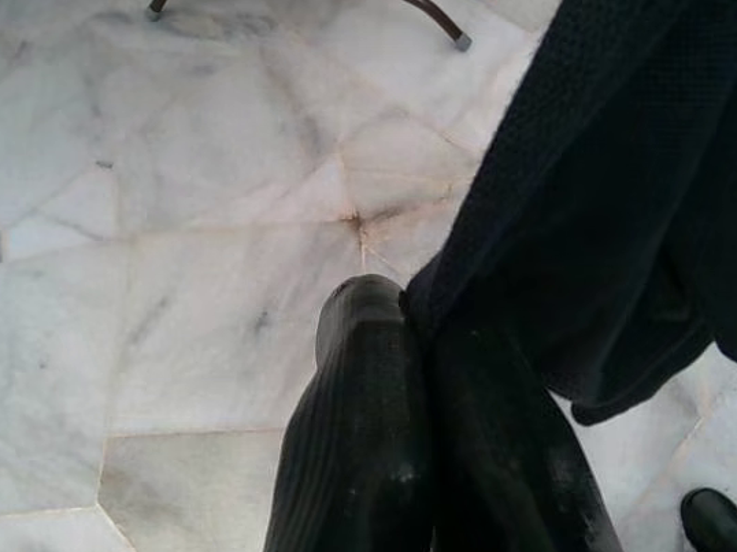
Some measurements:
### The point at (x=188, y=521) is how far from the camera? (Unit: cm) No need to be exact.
about 67 cm

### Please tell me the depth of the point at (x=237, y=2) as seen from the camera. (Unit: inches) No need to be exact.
about 40 in

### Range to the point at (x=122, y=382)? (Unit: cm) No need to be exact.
about 75 cm

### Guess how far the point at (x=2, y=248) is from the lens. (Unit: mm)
about 838 mm

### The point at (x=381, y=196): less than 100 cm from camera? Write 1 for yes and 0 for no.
1

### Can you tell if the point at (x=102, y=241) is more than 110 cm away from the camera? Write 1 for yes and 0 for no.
0

